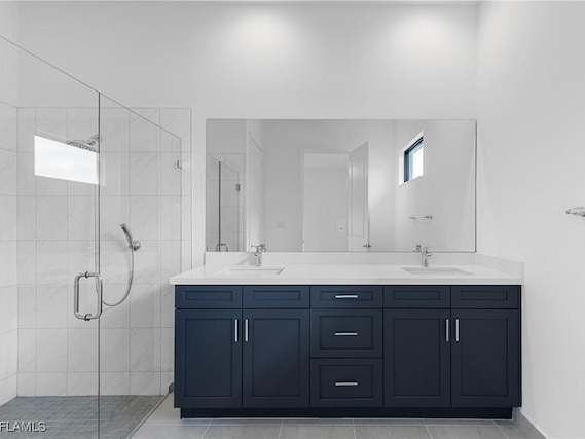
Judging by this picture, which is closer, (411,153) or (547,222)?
(547,222)

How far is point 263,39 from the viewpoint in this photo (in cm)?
313

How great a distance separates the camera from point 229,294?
2.53 meters

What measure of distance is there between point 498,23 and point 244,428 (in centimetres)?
291

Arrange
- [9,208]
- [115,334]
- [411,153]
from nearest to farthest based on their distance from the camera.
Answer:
[9,208] < [115,334] < [411,153]

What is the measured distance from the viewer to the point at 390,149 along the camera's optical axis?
3101 millimetres

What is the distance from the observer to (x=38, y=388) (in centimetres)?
171

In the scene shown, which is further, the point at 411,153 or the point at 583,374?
the point at 411,153

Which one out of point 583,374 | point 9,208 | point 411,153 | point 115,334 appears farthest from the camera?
point 411,153

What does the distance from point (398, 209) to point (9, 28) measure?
118 inches

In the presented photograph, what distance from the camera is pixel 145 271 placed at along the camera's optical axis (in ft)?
9.24

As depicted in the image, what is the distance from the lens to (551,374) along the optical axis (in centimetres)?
214

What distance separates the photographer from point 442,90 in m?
3.09

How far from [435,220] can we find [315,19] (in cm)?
168

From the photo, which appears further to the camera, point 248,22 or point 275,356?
point 248,22

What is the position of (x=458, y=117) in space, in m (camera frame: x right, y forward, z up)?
(1.19, 3.09, 0.73)

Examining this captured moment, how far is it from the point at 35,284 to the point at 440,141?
257 centimetres

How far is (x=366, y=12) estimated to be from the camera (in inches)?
122

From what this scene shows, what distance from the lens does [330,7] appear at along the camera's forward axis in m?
3.12

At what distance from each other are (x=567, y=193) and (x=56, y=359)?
235cm

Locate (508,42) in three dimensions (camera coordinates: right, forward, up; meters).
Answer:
(1.29, 2.57, 1.06)

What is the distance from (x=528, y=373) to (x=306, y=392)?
48.9 inches

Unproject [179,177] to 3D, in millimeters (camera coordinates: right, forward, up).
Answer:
(-797, 3095, 298)
